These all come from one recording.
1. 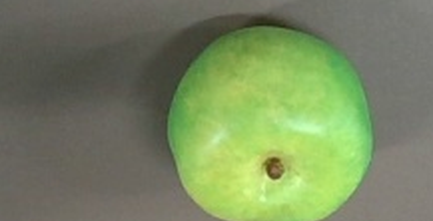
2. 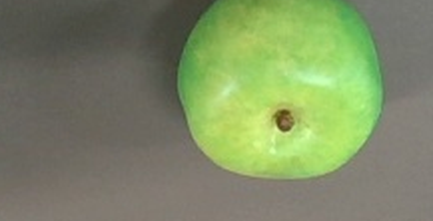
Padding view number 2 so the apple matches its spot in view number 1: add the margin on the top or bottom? top
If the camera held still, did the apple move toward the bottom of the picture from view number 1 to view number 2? no
